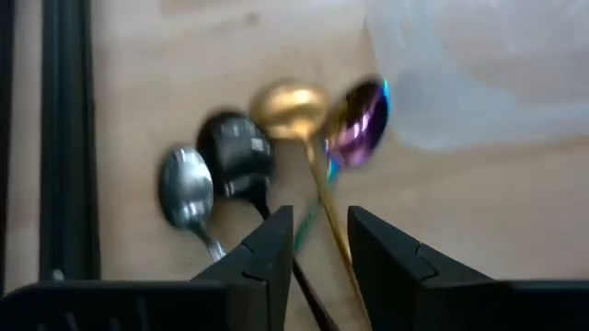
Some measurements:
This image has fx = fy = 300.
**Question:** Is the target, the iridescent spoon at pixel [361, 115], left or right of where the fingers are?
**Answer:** right

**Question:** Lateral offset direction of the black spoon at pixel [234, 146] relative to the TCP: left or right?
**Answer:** left

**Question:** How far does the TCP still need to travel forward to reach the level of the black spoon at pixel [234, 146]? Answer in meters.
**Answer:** 0.072

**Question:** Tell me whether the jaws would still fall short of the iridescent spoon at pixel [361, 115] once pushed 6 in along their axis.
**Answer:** No

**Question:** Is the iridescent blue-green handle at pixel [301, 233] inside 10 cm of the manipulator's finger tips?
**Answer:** Yes

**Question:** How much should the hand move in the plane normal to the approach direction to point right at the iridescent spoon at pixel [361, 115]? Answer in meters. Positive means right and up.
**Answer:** 0.028, 0.024

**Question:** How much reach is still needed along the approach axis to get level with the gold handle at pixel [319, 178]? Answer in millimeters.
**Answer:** 77

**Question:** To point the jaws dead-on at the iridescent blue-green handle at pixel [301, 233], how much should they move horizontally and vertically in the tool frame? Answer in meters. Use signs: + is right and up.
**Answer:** -0.007, -0.043

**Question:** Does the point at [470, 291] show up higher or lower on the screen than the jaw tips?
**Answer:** Lower

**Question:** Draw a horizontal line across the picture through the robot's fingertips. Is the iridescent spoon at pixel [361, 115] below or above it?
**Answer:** Above

